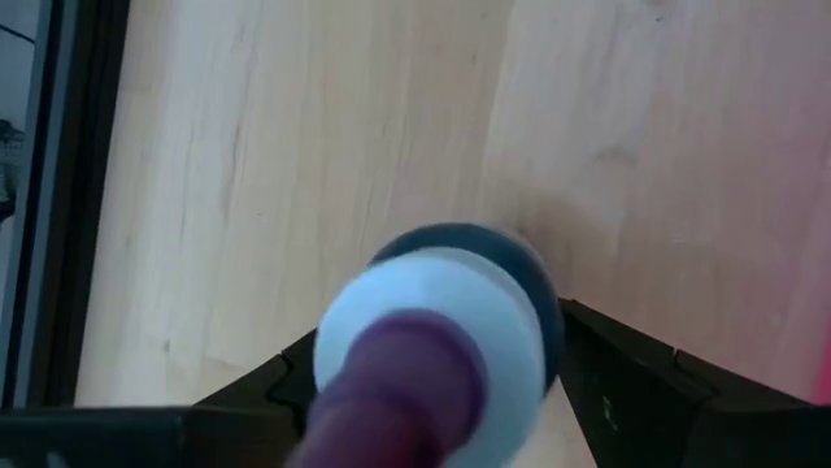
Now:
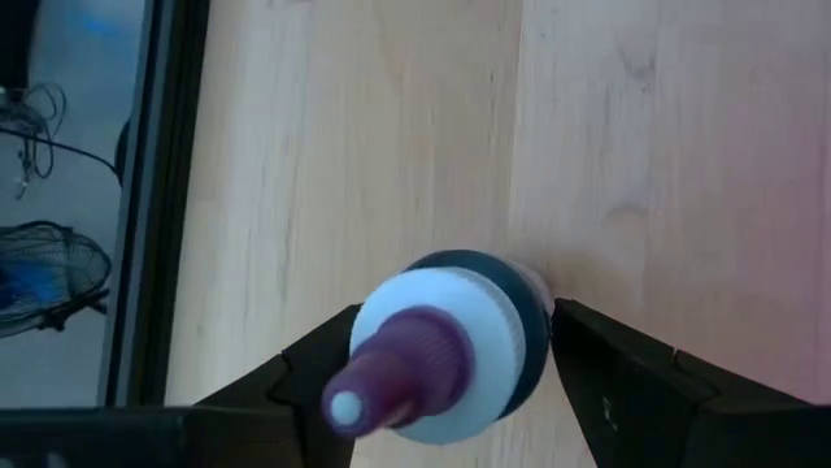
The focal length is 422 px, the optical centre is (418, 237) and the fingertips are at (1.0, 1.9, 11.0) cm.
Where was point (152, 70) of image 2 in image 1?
out of view
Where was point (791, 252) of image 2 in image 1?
[778, 219]
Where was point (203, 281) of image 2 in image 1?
[134, 187]
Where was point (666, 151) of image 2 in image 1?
[667, 92]
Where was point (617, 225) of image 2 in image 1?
[601, 172]
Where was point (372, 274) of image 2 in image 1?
[328, 205]
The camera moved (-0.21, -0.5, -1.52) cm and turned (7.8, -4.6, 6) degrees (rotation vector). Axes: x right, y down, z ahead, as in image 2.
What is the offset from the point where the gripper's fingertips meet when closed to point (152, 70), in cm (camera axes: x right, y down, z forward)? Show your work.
In image 1: out of view, so can't triangulate
Depth ≈ 20.1 cm
Right of the camera ≈ -12.9 cm
Down from the camera ≈ -8.1 cm
From the fingertips = (right, down, depth) − fingertips = (-12.9, -8.1, 20.1) − (1.0, 1.9, 11.0) = (-13.9, -10.0, 9.1) cm
Between the fingers? no
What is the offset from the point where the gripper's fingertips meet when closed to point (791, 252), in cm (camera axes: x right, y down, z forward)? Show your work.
In image 1: (778, 219)
Lens distortion: small
Corrected for the turn = (778, 219) rotated by (-7.8, 4.6, -6) degrees = (839, 235)
Parallax in x = 839 − 791 = 48 px
Pixels from centre = 839 − 418 = 421 px
Depth = (focal length × move right − pixels from centre × move ahead) ÷ parallax = (422 × (-0.21) − 421 × (-1.52)) ÷ 48 = (-88.62 − (-639.92)) ÷ 48 = 551.3 ÷ 48 = 11.5 cm
Right of the camera = (x − centre x) × depth ÷ focal length = (791 − 418) × 11.5 ÷ 422 = 10.2 cm
Down from the camera = (y − centre y) × depth ÷ focal length = (252 − 237) × 11.5 ÷ 422 = 0.4 cm
From the fingertips = (right, down, depth) − fingertips = (10.2, 0.4, 11.5) − (1.0, 1.9, 11.0) = (9.2, -1.5, 0.5) cm
Between the fingers? no
